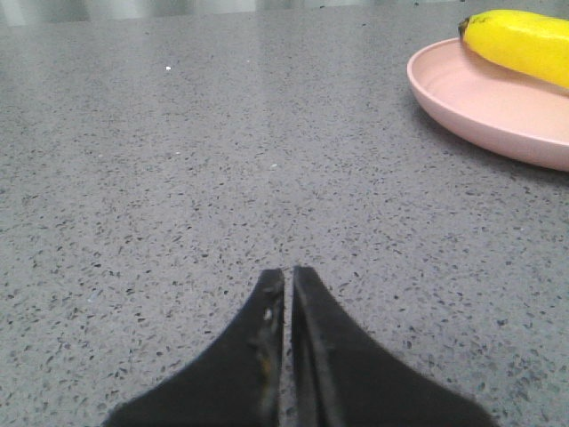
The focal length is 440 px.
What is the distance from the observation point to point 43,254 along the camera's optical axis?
0.666 feet

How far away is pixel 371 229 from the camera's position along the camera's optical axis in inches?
8.33

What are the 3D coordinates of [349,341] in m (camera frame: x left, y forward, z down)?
(-0.011, 0.076, 0.025)

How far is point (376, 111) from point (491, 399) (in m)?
0.221

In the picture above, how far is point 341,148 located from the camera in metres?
0.279

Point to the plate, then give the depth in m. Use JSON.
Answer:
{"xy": [480, 98], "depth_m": 0.330}

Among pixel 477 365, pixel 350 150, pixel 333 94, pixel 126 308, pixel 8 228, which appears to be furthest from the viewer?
pixel 333 94

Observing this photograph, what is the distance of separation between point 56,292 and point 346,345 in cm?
15.3

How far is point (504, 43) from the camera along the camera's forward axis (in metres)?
0.327

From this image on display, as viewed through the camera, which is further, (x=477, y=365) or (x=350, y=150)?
(x=350, y=150)

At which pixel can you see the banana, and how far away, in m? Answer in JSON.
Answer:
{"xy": [520, 41], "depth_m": 0.319}

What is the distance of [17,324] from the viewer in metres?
0.171

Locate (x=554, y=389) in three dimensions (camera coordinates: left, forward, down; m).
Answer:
(-0.087, 0.143, 0.063)

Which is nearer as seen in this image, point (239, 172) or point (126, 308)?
point (126, 308)

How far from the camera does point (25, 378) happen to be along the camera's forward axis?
15.2 centimetres

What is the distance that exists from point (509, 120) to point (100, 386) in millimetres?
285

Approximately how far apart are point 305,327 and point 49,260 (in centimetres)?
16.1

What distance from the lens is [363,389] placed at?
0.197ft

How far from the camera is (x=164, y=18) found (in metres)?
0.580
